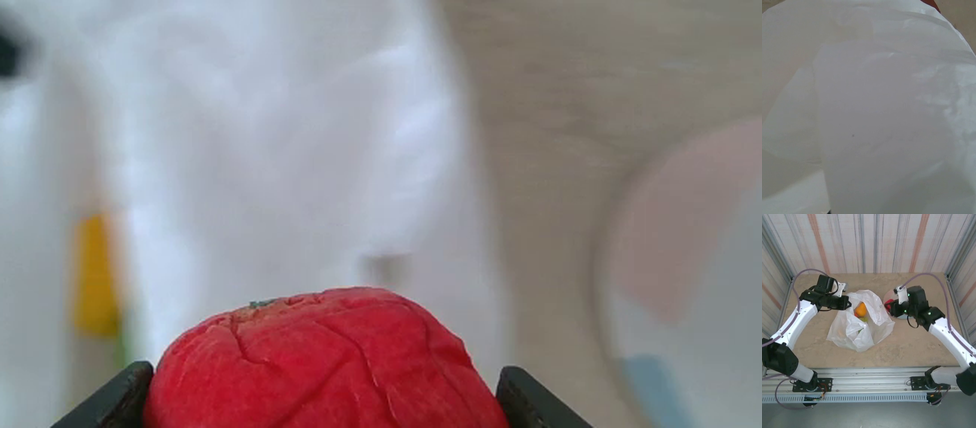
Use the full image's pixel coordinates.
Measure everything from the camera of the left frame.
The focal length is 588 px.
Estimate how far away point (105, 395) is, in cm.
7.9
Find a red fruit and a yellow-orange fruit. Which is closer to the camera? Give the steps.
Red fruit: pixel (325, 425), depth ≈ 6.9 cm
Yellow-orange fruit: pixel (92, 277), depth ≈ 34.4 cm
Comparison: 6.9 < 34.4
Closer to the camera: red fruit
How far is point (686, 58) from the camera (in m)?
0.40
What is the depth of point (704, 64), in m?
0.39
